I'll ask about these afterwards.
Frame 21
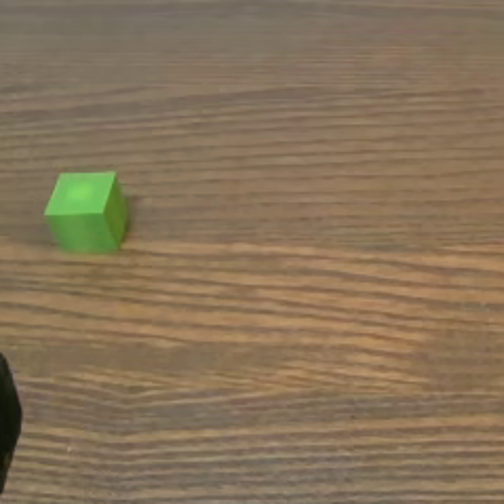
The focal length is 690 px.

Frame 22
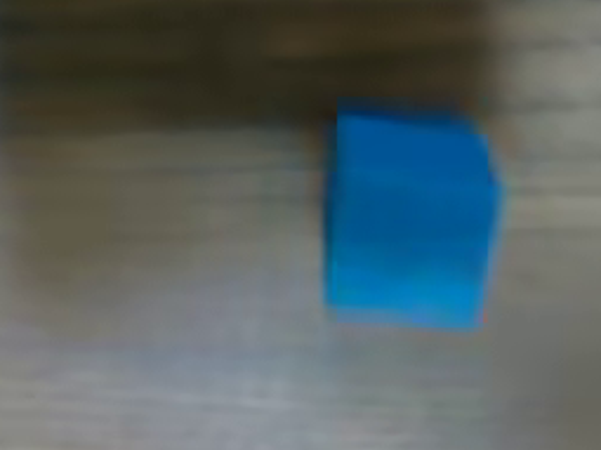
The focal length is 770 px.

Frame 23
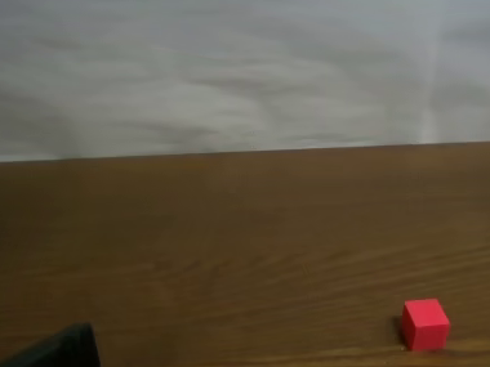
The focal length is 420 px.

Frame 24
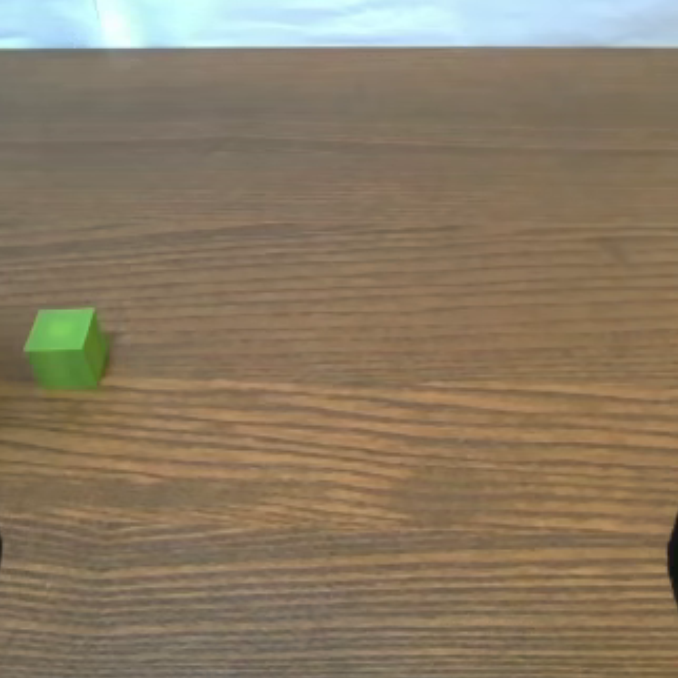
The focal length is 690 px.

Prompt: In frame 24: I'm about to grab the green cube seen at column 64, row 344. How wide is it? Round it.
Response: 0.04 m

